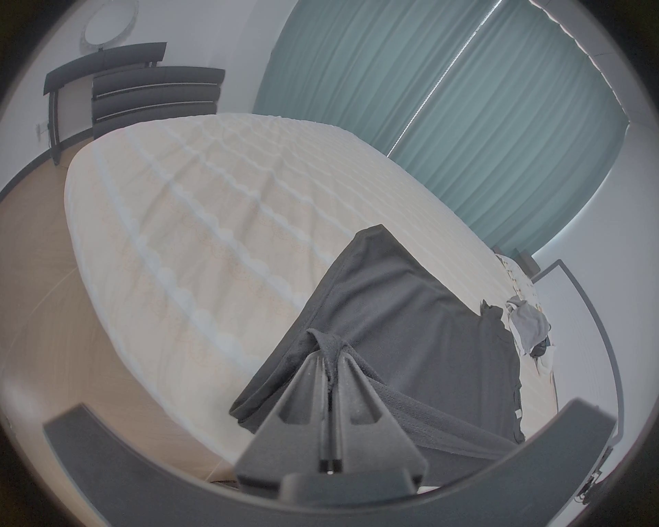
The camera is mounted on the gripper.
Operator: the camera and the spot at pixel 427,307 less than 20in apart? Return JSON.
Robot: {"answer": true}
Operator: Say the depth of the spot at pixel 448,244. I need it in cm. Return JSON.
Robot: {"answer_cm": 51.5}
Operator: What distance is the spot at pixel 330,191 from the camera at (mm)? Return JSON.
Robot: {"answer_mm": 345}
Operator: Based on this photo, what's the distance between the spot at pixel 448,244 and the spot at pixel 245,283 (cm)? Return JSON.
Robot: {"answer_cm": 59.4}
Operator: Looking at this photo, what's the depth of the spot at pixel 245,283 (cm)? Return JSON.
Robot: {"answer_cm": 16.1}
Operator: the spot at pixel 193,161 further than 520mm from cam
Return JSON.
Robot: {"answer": false}
